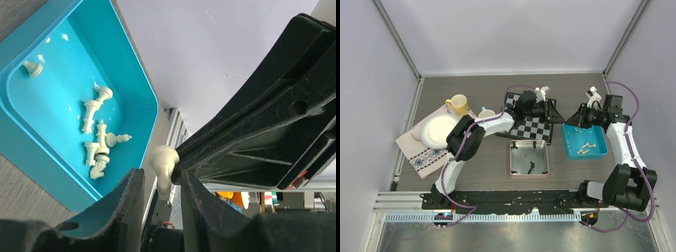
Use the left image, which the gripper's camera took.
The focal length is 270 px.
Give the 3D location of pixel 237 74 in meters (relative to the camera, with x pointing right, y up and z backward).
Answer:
(0.139, 0.104, -0.544)

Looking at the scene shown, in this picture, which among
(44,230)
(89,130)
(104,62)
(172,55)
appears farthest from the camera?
(172,55)

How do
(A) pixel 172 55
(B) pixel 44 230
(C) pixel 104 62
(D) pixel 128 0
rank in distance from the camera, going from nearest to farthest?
(B) pixel 44 230, (C) pixel 104 62, (D) pixel 128 0, (A) pixel 172 55

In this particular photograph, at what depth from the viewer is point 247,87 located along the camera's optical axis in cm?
16.3

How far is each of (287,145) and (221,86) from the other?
1.355 ft

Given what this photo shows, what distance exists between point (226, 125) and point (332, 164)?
625 mm

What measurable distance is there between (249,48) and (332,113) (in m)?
0.38

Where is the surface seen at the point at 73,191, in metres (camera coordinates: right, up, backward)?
(-0.091, -0.063, -0.253)

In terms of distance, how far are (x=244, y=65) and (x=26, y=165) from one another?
0.43 metres

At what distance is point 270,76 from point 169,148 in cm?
7.2

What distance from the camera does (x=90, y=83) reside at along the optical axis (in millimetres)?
347

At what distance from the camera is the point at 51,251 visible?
31 millimetres

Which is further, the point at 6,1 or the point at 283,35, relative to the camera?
the point at 6,1

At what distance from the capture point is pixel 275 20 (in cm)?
45.5

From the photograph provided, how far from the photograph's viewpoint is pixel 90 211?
83 mm

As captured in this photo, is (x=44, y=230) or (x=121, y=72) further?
(x=121, y=72)

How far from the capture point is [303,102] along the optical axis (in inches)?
5.70

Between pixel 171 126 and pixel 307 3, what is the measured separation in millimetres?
335

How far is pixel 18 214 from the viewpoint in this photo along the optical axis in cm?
23.6

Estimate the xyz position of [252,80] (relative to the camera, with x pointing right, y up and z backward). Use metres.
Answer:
(0.051, 0.027, -0.163)

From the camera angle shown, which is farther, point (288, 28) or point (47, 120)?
point (47, 120)

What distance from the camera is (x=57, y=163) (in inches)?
8.57

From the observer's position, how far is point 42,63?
10.89 inches
